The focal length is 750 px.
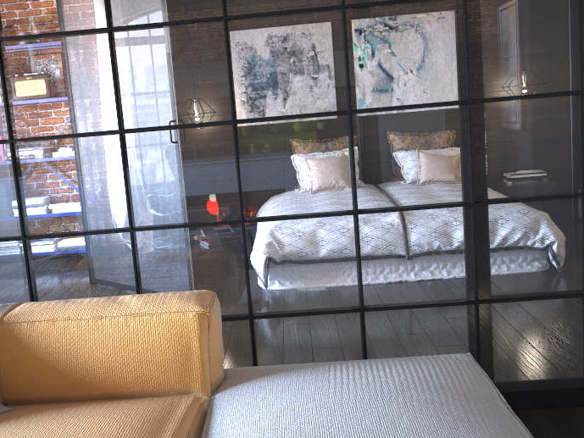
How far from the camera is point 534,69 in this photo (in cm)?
277

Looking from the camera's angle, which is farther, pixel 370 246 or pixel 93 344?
pixel 370 246

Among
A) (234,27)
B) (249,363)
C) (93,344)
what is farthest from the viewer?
(249,363)

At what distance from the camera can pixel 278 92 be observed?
2.78 metres

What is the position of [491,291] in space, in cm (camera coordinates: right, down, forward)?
(75, 28, 289)

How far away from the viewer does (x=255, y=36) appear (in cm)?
275

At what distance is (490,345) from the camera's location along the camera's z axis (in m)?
2.92

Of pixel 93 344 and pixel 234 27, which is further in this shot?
pixel 234 27

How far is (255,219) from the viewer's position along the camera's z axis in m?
2.84

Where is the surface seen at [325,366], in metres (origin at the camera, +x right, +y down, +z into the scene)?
(0.11, 0.48, 2.47)

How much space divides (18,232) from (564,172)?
81.3 inches

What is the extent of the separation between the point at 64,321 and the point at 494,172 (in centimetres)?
162

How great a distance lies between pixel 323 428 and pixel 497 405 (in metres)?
0.53

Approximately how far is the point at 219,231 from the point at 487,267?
102 cm

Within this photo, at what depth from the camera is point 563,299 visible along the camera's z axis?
290cm

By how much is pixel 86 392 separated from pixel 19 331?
0.95ft

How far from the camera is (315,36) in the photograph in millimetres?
2750

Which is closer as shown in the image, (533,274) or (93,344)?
(93,344)

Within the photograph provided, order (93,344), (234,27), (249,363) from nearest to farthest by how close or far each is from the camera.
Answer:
(93,344) < (234,27) < (249,363)

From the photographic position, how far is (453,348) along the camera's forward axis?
9.59ft

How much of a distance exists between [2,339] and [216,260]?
85 centimetres

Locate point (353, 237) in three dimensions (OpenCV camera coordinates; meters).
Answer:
(0.23, 0.07, 2.86)

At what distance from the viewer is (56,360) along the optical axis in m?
2.31
